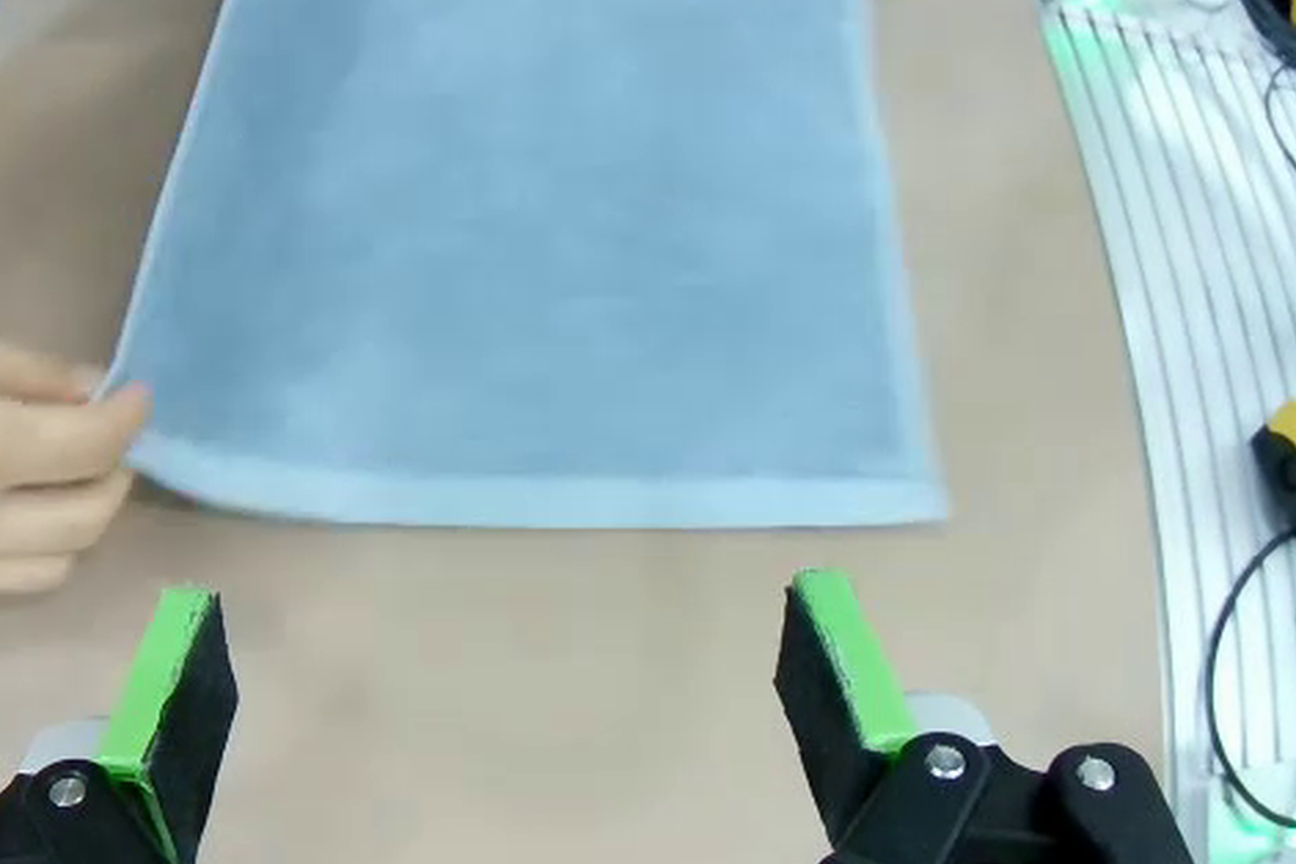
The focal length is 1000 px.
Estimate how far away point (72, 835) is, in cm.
8.4
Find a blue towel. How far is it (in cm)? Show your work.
Position in the image: (521, 243)
Edge pixels: (174, 158), (904, 280)
Apparent span = √((904 − 174)² + (280 − 158)²) = 740 px
Real span ≈ 33.1 cm
Depth = focal length × real span / apparent span = 1000 × 33.1 / 740 = 44.7 cm
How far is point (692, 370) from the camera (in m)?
0.396
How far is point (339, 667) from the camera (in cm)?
34.2
